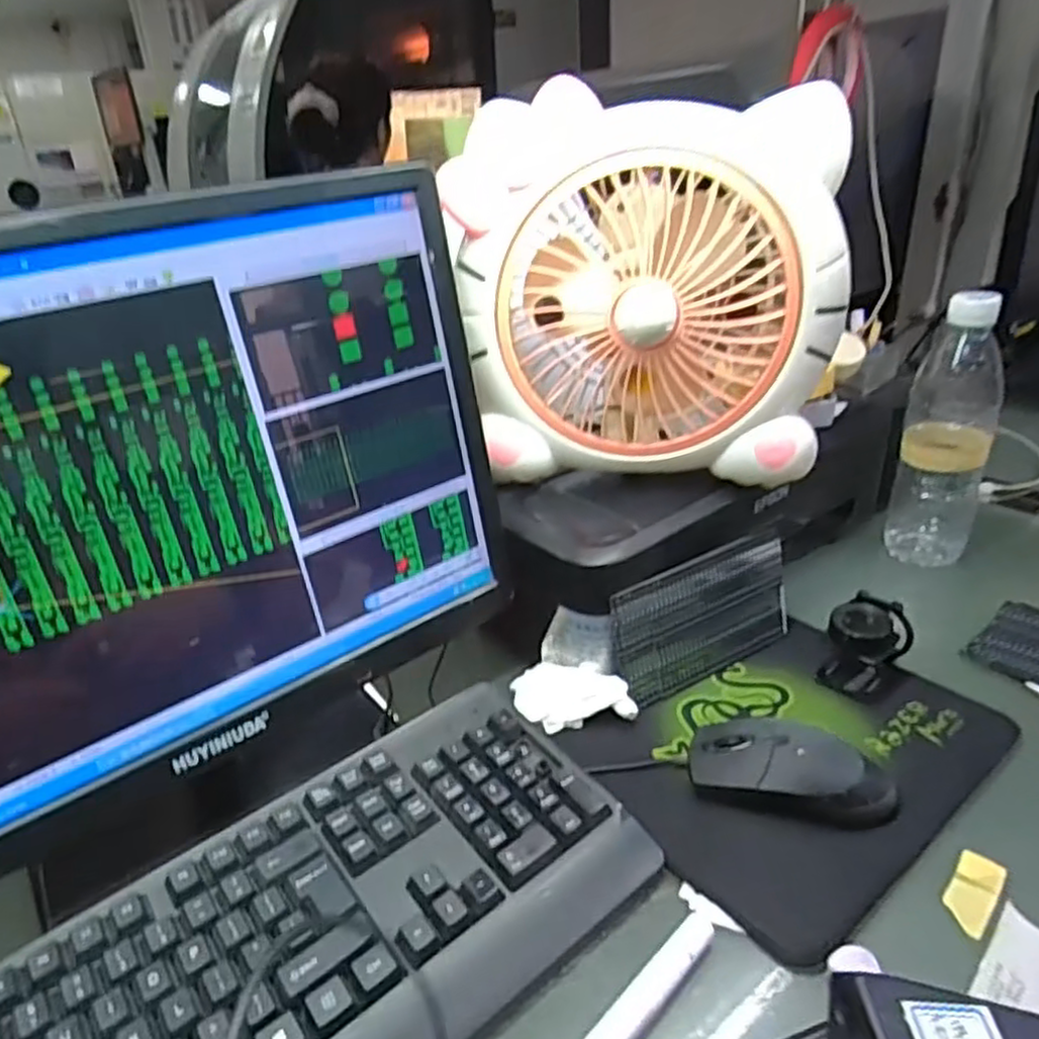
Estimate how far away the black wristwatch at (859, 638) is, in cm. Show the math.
Edges: (880, 598), (848, 696)
True span ≈ 7.4 cm
Span in the image = √((880 - 848)² + (696 - 598)²) = 103 px
Focal length ≈ 730 px
Depth = focal length × true span / span in the image = 730 × 7.4 / 103 = 52.4 cm
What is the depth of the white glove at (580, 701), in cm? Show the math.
Edges: (513, 704), (627, 683)
True span ≈ 8.2 cm
Span in the image = √((627 - 513)² + (704 - 683)²) = 116 px
Depth = focal length × true span / span in the image = 730 × 8.2 / 116 = 51.6 cm
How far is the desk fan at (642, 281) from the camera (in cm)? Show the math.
Edges: (455, 281), (851, 281)
True span ≈ 28.2 cm
Span in the image = 851 - 455 = 396 px
Depth = focal length × true span / span in the image = 730 × 28.2 / 396 = 52.0 cm
